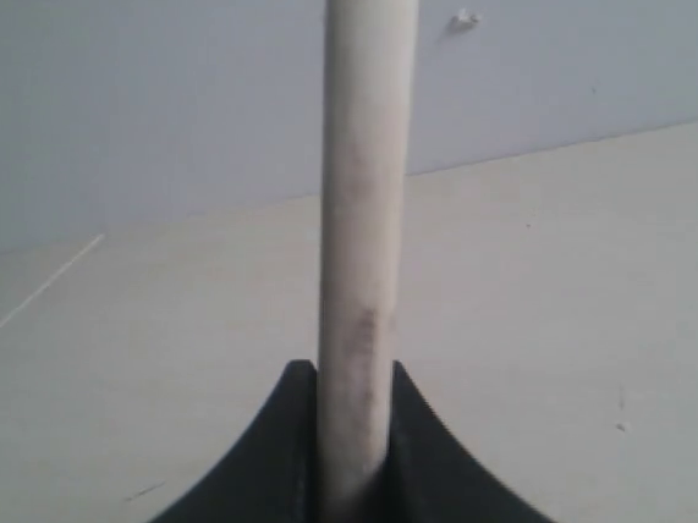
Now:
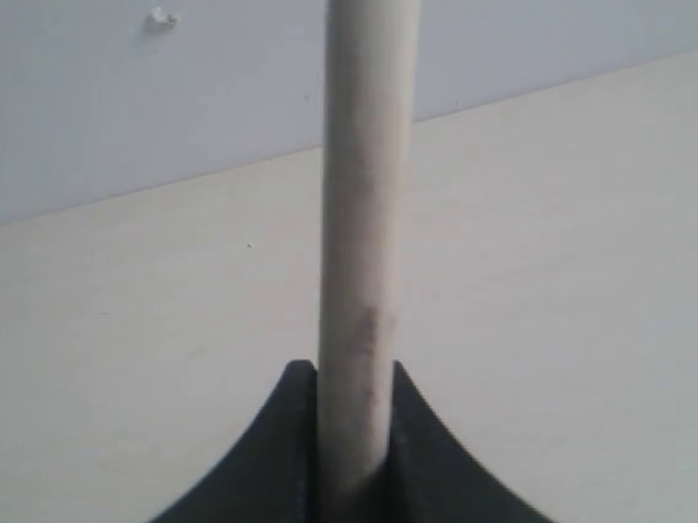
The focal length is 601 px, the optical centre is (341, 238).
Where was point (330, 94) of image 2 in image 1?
moved
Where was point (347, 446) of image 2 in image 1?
moved
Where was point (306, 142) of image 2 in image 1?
[586, 132]
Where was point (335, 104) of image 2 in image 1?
moved
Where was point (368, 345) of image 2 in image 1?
moved
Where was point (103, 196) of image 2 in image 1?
hidden
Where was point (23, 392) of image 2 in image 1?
hidden
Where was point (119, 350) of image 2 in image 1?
[410, 299]
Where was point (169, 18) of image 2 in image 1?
[472, 19]
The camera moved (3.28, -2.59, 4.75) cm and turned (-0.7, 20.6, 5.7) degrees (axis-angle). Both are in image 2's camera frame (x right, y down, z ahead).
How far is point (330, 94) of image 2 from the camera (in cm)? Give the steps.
In image 1: it moved, so can't triangulate
Estimated depth ≈ 7.2 cm
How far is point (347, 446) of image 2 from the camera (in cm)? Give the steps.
In image 1: it moved, so can't triangulate
Estimated depth ≈ 8.6 cm
